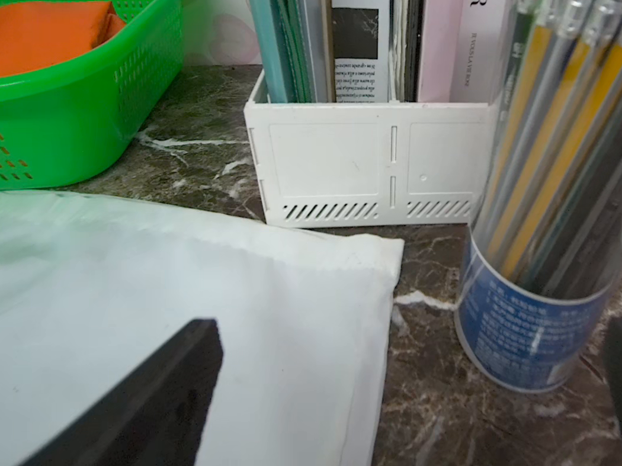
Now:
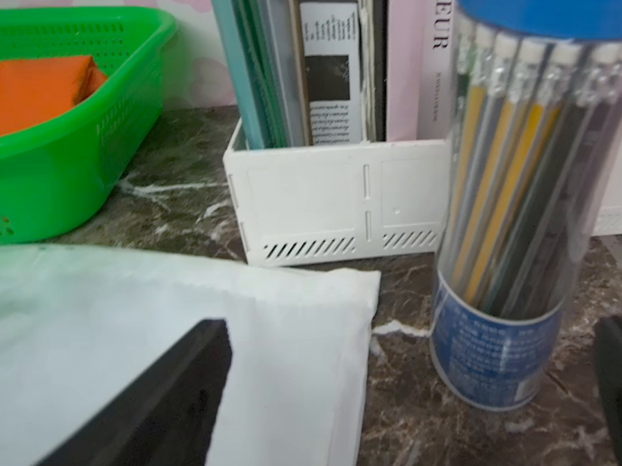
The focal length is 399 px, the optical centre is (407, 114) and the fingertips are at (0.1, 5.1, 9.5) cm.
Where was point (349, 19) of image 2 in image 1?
out of view
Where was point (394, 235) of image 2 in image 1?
[420, 203]
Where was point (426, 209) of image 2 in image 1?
[456, 177]
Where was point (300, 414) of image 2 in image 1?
[317, 381]
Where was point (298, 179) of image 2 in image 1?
[322, 137]
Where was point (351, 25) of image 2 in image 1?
out of view
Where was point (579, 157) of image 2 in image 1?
out of view
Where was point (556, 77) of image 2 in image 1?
out of view
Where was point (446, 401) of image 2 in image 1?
[471, 378]
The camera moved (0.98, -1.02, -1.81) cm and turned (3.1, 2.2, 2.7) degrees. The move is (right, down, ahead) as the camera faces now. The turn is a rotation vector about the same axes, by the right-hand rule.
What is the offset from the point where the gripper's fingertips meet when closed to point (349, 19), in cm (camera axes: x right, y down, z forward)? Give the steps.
Same point in image 1: out of view, so can't triangulate
Depth by eye: about 27.7 cm
Right of the camera: about -4.0 cm
Down from the camera: about -6.1 cm
From the fingertips = (right, down, depth) - fingertips = (-4.0, -6.1, 27.7) - (0.1, 5.1, 9.5) = (-4.1, -11.2, 18.2) cm
Between the fingers? no
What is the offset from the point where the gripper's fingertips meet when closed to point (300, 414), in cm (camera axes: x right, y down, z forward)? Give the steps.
Same point in image 1: (317, 381)
Lens distortion: small
Without the rotation = (317, 381) rotated by (-3.1, -2.2, -2.7) degrees = (311, 421)
Parallax in x = 311 - 300 = 11 px
Pixels from centre = 311 - 407 = -96 px
Depth = (focal length * move right - pixels from centre * move ahead) / parallax = (399 * 0.98 - (-96) * (-1.81)) / 11 = (391.02 - 173.76) / 11 = 217.26 / 11 = 19.8 cm
Right of the camera: about -5.3 cm
Down from the camera: about 13.9 cm
From the fingertips = (right, down, depth) - fingertips = (-5.3, 13.9, 19.8) - (0.1, 5.1, 9.5) = (-5.4, 8.8, 10.3) cm
Between the fingers? no
